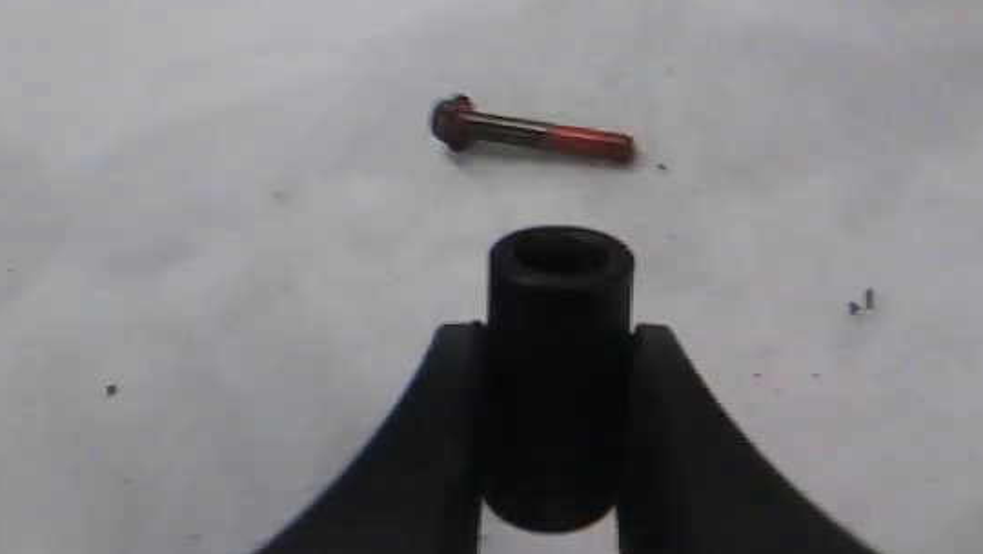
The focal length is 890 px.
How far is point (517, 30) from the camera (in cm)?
33.9
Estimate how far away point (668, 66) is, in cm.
30.6
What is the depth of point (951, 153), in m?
0.26
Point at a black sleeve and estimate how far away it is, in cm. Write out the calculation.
Position in the image: (559, 385)
Endpoints: (485, 377), (629, 382)
Span in pixels = √((629 - 485)² + (382 - 377)²) = 144 px
Physical span ≈ 1.6 cm
Depth = focal length × physical span / span in pixels = 890 × 1.6 / 144 = 9.9 cm
